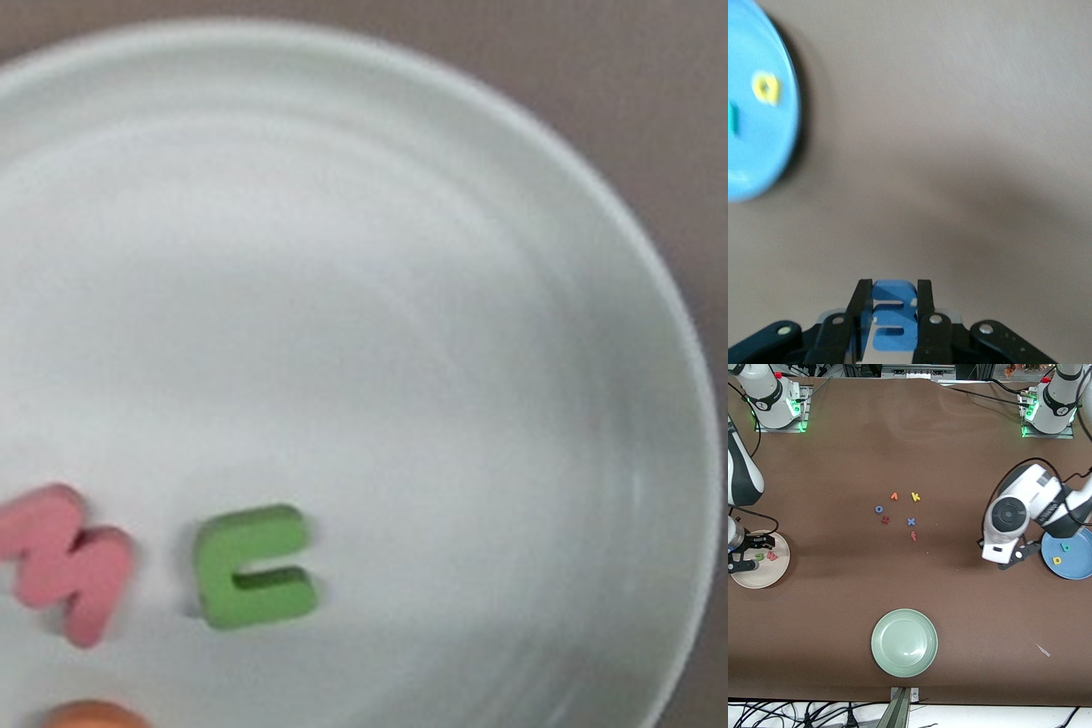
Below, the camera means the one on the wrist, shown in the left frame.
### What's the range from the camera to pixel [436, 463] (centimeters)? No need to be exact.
26 centimeters

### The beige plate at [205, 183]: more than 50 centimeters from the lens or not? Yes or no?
No

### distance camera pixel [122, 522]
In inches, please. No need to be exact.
10 inches

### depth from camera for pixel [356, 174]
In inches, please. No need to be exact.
9 inches

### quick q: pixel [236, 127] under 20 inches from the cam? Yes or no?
Yes

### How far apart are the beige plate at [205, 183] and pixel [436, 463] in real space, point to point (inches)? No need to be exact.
3 inches

